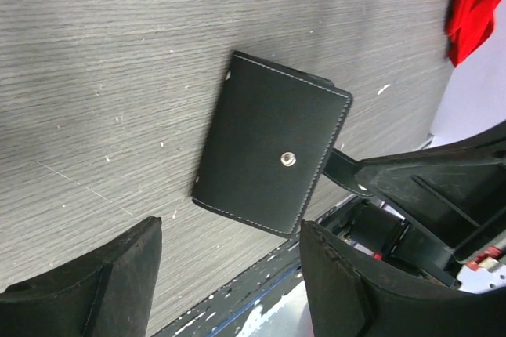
[request] Across, is the card holder bigger than 1.7 inches? (Y/N)
[reply] Y.
[request] From the camera, how far is the card holder? Report lengths in inches.
[reply] 8
